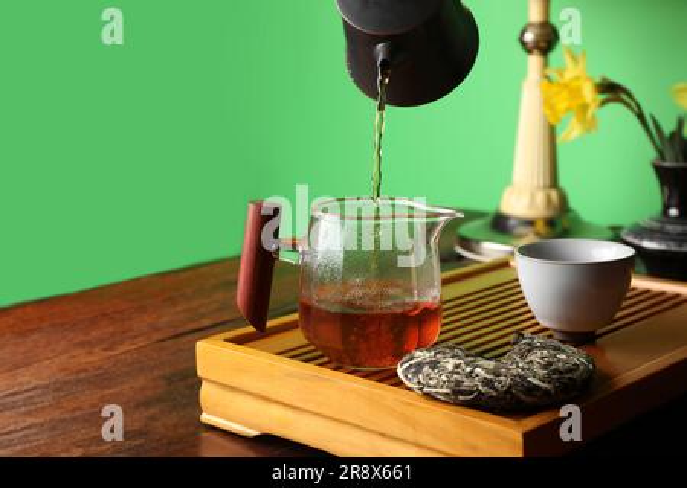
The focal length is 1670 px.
Next: the yellow flower at (571, 96) or the red wooden handle on pitcher at (258, 261), which is closer to the camera? Tell me briefly.

The red wooden handle on pitcher is nearer.

Next: the brass lamp base or the white ceramic teacup, which is closer to the camera? Tell me briefly.

The white ceramic teacup is nearer.

Range to the glass tea pitcher at (353, 276)? Tell me briefly.

Roughly 96.3 cm from the viewpoint.

Hey, how wide's the red wooden handle on pitcher at (258, 261)? Tell me briefly.

Close to 1.9 cm.

Tell me if the white ceramic teacup would slide into a 13 cm opening without touching the sides. (yes/no)

Yes.

The length of the yellow flower at (571, 96) is what? Tell me briefly.

Best guess, 7.4 cm.

Does a 20 cm opening suffice to grasp the glass tea pitcher at (353, 276) across its width? (yes/no)

Yes.

